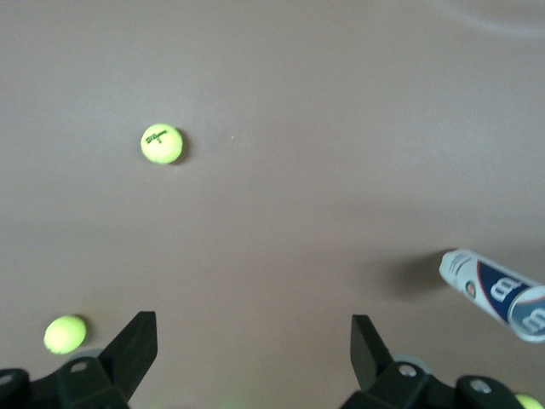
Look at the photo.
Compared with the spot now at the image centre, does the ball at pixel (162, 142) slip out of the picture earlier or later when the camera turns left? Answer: later
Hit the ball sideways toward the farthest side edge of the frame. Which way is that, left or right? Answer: right
